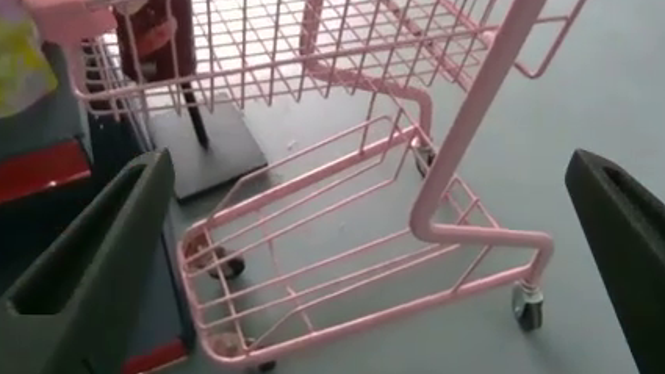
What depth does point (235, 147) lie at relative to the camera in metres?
1.243

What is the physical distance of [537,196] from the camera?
3.938ft

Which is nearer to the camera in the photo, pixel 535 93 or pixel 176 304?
pixel 176 304

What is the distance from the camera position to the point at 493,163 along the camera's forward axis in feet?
4.135

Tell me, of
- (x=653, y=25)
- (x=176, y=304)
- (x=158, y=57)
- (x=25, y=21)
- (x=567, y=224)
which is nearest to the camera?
(x=158, y=57)

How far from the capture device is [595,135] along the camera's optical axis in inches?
52.17

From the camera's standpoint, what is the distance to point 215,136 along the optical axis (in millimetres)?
1254

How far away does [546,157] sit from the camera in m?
1.278

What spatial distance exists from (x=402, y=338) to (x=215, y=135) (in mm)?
658

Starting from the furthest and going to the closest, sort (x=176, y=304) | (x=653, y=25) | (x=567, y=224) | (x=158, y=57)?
1. (x=653, y=25)
2. (x=567, y=224)
3. (x=176, y=304)
4. (x=158, y=57)

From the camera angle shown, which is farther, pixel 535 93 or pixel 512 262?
pixel 535 93

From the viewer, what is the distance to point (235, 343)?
832 mm

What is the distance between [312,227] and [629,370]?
66.0 cm

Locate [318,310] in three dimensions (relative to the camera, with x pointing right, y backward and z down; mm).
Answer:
(-28, -986, 238)

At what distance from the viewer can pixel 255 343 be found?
2.954 ft

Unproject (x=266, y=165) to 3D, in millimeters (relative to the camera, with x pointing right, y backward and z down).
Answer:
(-160, -1245, -53)

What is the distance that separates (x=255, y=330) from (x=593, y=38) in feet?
4.413

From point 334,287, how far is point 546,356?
0.415 m

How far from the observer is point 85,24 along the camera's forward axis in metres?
0.325

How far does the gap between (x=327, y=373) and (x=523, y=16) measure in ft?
2.307

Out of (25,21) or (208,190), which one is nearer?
(25,21)

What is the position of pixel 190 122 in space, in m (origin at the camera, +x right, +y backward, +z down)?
(-0.356, -1.275, -0.160)

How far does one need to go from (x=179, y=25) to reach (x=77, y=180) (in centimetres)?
24.6
